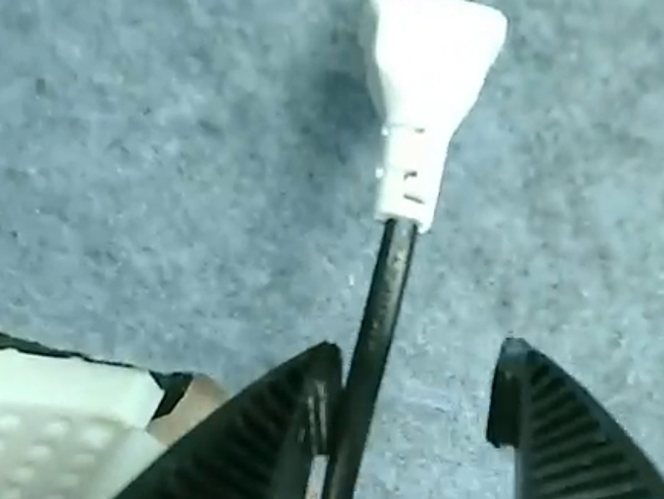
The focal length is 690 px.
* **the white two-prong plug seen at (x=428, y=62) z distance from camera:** 11.3 centimetres
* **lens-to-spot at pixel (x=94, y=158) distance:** 14.6 centimetres
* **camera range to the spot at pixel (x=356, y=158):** 13.9 centimetres
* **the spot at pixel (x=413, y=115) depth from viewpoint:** 11.4 centimetres
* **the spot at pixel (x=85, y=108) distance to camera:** 14.2 centimetres
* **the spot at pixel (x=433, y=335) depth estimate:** 15.5 centimetres
